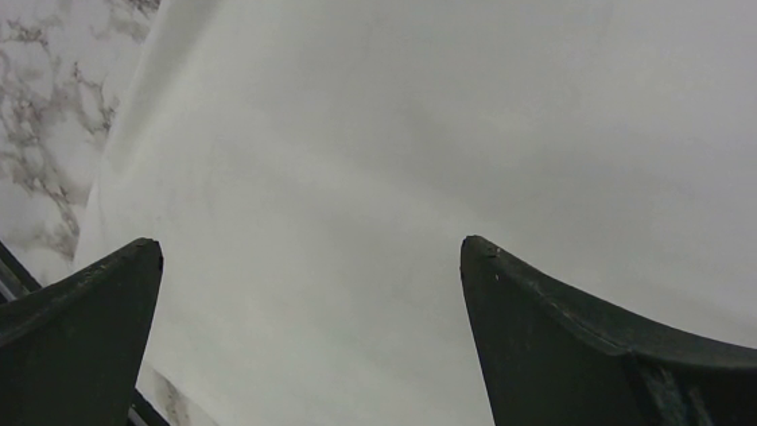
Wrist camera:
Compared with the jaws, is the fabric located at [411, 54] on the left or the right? Right
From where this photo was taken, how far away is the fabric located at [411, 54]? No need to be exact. 29cm
